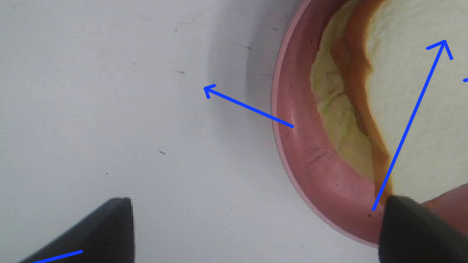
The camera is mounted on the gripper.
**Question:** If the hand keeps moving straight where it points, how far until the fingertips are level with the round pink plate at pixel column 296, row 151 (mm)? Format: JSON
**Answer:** {"estimate_mm": 153}

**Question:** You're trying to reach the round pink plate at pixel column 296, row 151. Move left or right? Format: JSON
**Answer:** {"estimate": "right"}

